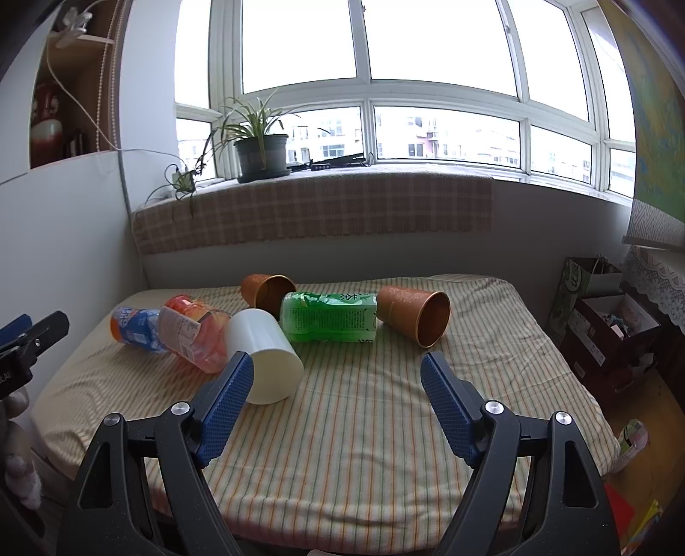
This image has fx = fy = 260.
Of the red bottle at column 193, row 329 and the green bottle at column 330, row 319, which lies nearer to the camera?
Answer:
The red bottle.
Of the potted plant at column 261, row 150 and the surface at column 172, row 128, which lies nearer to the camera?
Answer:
The potted plant at column 261, row 150.
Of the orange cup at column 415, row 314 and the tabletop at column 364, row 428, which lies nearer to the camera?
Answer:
The tabletop.
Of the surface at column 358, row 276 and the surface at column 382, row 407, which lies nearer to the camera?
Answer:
The surface at column 382, row 407.
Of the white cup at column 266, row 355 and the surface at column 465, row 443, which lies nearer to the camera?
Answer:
The surface at column 465, row 443.
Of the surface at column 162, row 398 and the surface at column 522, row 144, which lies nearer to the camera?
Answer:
The surface at column 162, row 398.
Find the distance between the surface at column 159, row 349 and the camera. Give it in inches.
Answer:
Around 12.1 in.
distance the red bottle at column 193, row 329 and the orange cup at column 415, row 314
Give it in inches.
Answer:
Around 9.8 in.
